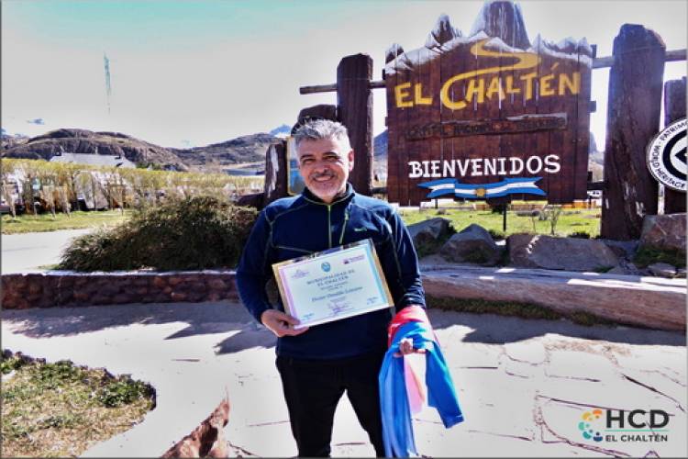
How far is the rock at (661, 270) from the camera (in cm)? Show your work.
Edges: (646, 267), (676, 272)
Actual span ≈ 31.0 cm
Span in pixels = √((676 - 646)² + (272 - 267)²) = 30 px
Focal length ≈ 430 px
Depth = focal length × actual span / span in pixels = 430 × 31.0 / 30 = 444.3 cm
